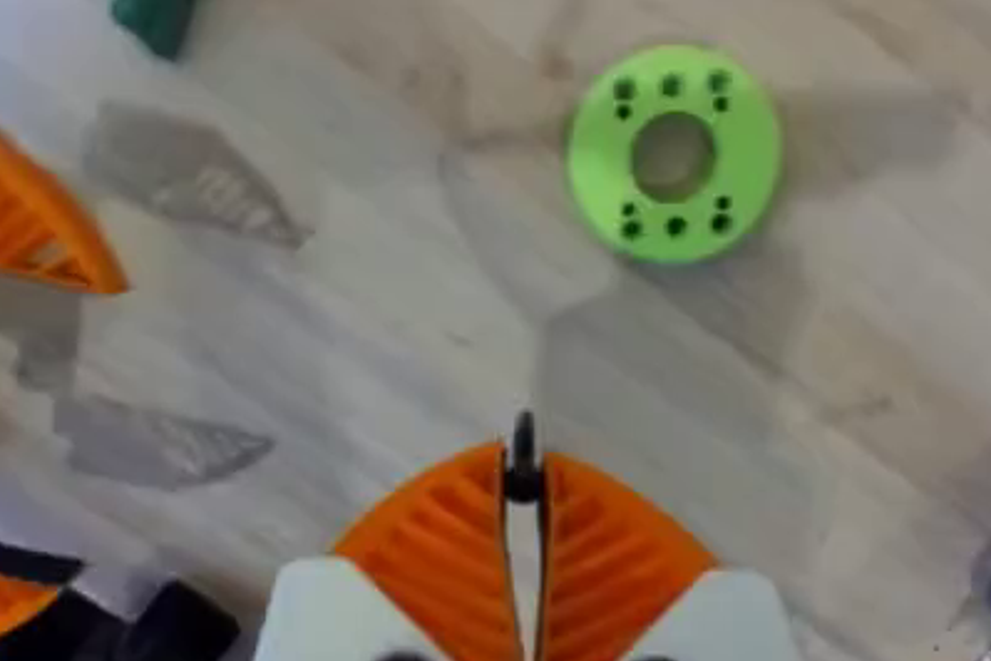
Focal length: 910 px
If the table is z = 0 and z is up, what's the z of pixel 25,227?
170 mm.
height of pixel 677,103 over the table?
20 mm.
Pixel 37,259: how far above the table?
169 mm.
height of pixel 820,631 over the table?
0 mm.
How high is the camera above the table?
429 mm.
